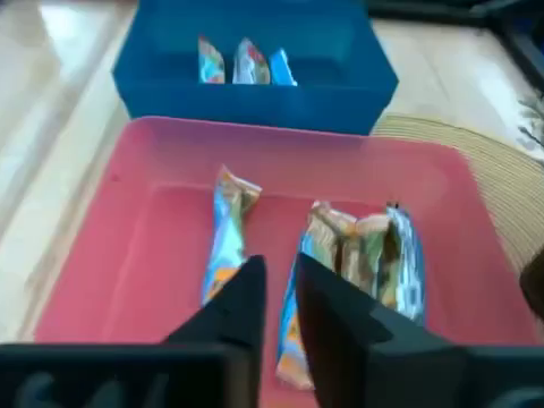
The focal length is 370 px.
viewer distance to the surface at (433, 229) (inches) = 11.8
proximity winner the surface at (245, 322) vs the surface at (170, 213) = surface at (245, 322)
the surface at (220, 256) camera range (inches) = 9.7
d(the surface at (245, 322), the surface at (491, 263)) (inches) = 8.5
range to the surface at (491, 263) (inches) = 9.1
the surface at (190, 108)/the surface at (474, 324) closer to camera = surface at (474, 324)
